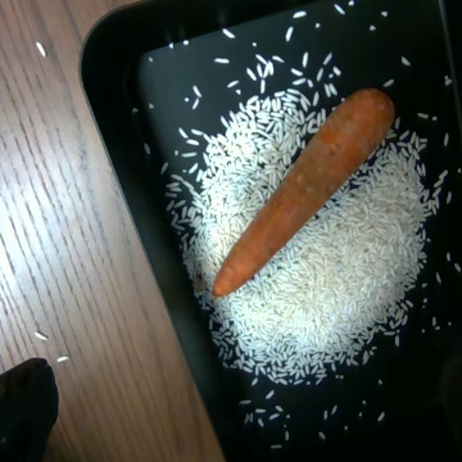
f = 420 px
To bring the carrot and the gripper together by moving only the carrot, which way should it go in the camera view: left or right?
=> left
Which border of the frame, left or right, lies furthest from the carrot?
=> left
